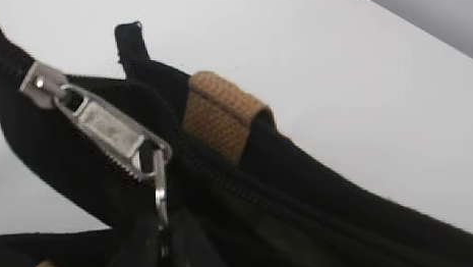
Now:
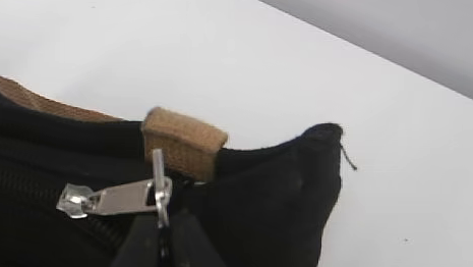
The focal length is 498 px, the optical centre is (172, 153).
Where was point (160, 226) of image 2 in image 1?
on the gripper
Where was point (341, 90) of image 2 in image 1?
out of view
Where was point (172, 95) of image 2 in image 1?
[383, 166]
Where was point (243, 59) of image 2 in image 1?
[469, 140]
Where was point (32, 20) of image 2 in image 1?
[227, 60]
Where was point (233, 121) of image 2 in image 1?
[458, 210]
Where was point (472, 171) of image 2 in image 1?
out of view
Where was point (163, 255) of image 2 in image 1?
on the gripper
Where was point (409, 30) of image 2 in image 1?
out of view
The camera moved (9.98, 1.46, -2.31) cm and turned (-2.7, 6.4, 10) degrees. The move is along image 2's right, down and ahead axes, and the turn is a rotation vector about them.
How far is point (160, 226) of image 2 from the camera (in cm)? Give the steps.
Match in image 1: it moves with the camera, so can't triangulate
Estimated depth ≈ 11.1 cm
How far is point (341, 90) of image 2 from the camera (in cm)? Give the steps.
Match in image 1: out of view, so can't triangulate
Estimated depth ≈ 35.7 cm
